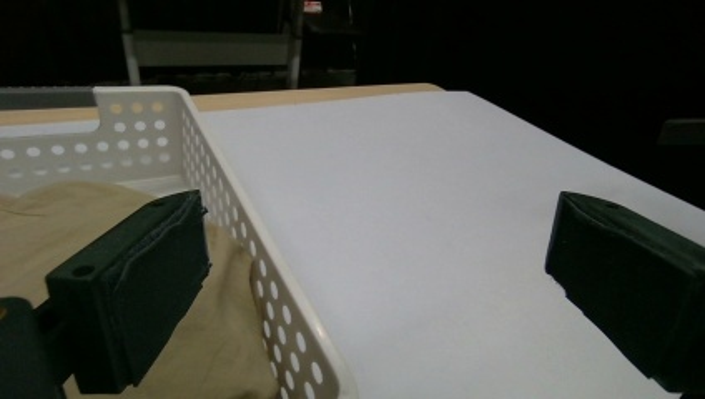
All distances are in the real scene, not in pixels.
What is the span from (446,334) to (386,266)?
7.1 cm

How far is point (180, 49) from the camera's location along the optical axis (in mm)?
1496

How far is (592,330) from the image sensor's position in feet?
0.942

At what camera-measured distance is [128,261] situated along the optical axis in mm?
63

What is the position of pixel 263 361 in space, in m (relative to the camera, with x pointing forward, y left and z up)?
(0.148, 0.037, -0.067)

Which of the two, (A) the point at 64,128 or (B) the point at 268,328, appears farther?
(A) the point at 64,128

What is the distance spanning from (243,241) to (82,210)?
84mm

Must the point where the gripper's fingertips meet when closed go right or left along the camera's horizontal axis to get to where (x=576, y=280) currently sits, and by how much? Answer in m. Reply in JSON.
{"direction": "right", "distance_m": 0.042}

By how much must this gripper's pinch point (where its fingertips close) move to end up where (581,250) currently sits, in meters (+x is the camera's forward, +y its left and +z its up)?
(-0.033, -0.041, -0.004)

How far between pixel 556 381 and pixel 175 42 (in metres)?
1.691

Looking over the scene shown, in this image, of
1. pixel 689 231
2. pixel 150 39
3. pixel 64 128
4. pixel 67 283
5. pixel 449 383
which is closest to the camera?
pixel 67 283

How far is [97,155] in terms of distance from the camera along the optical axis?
0.967ft

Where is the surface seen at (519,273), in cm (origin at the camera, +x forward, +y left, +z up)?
(32.4, -15.1, -6.6)

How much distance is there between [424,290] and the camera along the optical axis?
0.939 feet

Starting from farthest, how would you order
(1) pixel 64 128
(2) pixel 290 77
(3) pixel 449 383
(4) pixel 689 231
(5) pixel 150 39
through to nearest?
1. (2) pixel 290 77
2. (5) pixel 150 39
3. (4) pixel 689 231
4. (1) pixel 64 128
5. (3) pixel 449 383

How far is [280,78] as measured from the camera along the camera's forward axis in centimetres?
220.7

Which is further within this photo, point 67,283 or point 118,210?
point 118,210

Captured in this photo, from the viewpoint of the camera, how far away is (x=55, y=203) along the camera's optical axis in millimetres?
196

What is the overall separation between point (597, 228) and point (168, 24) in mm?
2006

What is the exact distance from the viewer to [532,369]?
0.247 meters

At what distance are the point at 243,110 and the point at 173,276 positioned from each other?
1.423ft

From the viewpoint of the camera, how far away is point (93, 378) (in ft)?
0.199

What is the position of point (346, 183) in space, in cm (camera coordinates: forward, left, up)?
(38.5, 0.6, 1.7)

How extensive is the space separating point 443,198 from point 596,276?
32.5 centimetres

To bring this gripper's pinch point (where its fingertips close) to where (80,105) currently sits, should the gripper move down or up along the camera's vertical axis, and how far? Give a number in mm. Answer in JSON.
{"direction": "up", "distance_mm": 79}

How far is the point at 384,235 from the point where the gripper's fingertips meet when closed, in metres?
0.220
